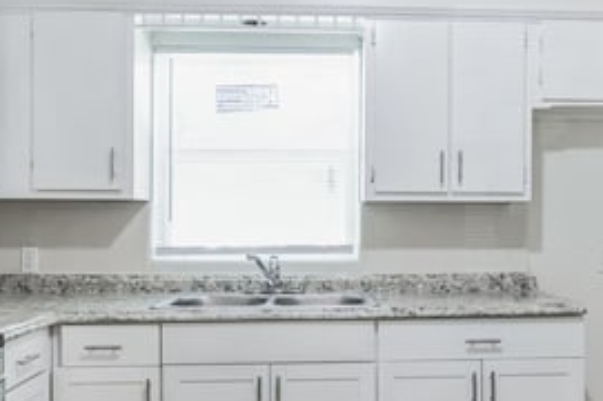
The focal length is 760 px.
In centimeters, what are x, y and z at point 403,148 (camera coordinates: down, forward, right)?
(-22, 327, 45)

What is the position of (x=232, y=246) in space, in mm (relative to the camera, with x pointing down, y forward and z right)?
(223, 3638, -321)

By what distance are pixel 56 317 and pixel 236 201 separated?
3.60ft

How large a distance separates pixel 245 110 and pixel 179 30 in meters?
0.48

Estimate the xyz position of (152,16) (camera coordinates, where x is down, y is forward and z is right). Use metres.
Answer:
(-0.79, 3.41, -0.64)

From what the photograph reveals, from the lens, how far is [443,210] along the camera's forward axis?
350 centimetres

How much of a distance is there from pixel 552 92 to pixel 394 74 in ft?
2.31

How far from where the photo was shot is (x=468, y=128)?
3269 mm

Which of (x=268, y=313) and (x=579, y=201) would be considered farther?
(x=579, y=201)

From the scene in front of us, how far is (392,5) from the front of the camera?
131 inches

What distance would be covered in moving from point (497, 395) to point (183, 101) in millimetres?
1983

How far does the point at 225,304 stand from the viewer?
3.43 metres

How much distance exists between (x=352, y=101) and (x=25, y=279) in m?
1.72

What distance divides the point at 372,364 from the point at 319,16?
153cm

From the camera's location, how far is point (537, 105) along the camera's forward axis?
3.31 metres

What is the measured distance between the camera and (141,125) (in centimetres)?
344

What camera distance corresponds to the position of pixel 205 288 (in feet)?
11.5

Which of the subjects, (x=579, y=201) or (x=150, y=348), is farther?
(x=579, y=201)

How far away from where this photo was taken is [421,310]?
9.47 ft

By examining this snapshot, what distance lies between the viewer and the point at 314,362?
2.86 meters

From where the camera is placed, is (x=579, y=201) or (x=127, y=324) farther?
(x=579, y=201)
